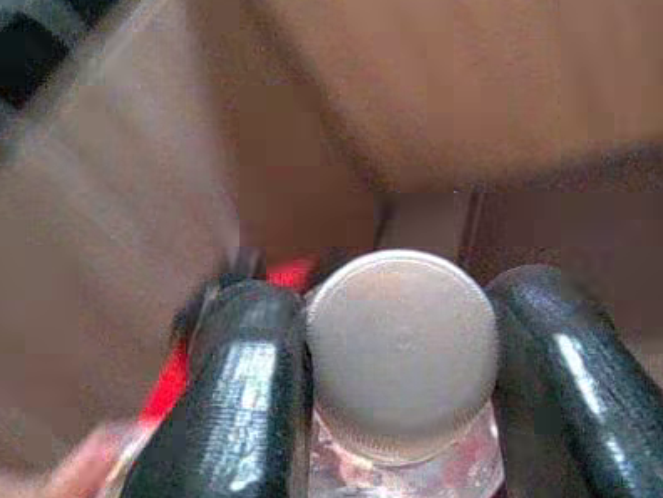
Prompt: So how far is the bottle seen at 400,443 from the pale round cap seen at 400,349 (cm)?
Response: 1.2cm

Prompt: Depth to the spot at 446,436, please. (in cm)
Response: 8.8cm

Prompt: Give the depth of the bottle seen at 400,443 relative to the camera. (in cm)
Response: 8.8cm

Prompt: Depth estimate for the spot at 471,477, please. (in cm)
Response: 10.5cm

